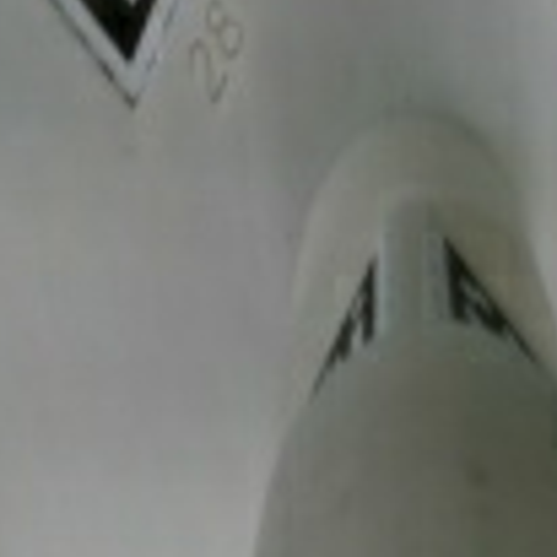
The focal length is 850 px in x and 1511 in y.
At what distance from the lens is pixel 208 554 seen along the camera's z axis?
6.28 inches

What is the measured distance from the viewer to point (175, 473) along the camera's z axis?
0.516 feet

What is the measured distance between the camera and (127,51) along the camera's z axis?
0.145 metres

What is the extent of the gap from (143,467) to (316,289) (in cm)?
4.1

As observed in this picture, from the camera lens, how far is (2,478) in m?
0.161

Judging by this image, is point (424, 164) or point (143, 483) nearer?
point (424, 164)

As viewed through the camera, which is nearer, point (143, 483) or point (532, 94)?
point (532, 94)

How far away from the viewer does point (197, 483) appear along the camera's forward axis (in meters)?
0.157

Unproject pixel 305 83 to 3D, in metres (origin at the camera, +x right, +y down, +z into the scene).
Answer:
(0.005, -0.018, 0.142)

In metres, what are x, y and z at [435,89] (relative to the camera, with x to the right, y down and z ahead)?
(0.026, -0.018, 0.140)

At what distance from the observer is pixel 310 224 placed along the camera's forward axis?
0.476 ft

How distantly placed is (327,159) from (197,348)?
0.030 m

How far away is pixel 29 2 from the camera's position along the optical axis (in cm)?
14.5

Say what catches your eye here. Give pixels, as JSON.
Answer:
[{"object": "post", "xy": [451, 462]}]

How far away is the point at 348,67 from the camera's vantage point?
0.141 m

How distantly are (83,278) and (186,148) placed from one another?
0.023m
